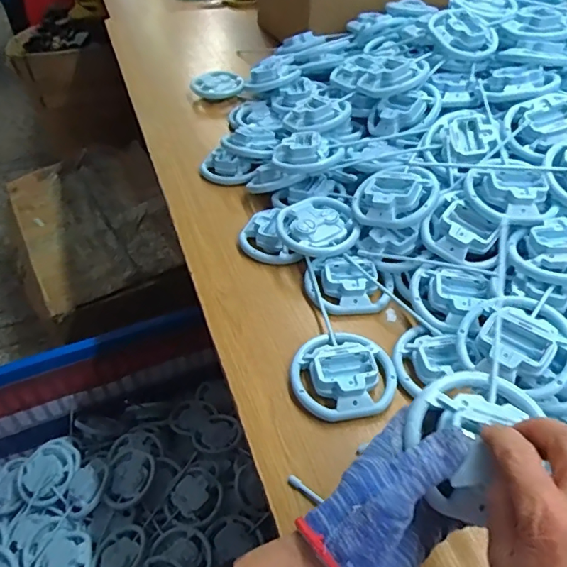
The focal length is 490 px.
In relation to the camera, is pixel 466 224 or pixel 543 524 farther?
pixel 466 224

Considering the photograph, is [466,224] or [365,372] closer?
[365,372]

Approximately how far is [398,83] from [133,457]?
0.787 meters

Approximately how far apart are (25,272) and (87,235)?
0.217 m

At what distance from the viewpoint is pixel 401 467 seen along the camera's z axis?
0.964 ft

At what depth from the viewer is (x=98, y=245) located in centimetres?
149.4

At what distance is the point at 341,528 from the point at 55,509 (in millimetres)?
815

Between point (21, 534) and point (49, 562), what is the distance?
90 millimetres

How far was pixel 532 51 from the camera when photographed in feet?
2.301

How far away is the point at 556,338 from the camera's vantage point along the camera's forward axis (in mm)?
452

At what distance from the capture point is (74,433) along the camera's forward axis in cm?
109.3

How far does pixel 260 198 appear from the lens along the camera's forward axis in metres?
0.726

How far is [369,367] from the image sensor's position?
494 millimetres

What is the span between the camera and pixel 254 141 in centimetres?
76.7

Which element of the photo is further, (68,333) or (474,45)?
(68,333)

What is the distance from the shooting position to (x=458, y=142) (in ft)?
2.058

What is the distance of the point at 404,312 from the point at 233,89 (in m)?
0.670

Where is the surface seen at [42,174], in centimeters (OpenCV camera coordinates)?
(-85.3, -38.4, 173.2)

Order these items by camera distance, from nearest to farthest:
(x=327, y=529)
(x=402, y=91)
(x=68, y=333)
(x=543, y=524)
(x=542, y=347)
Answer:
(x=543, y=524) → (x=327, y=529) → (x=542, y=347) → (x=402, y=91) → (x=68, y=333)

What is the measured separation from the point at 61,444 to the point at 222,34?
125.5cm

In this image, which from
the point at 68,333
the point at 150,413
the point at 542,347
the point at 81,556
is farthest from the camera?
the point at 68,333

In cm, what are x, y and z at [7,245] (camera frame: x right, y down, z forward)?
(-104.7, -14.5, 185.7)

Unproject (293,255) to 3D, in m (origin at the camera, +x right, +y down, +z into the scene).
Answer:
(0.013, -0.036, 0.635)
